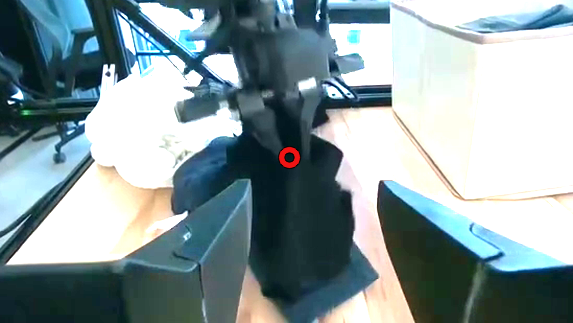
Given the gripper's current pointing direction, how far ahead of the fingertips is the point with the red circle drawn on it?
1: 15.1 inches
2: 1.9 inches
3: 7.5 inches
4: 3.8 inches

3

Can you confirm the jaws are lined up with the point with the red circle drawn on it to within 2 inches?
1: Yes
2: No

2

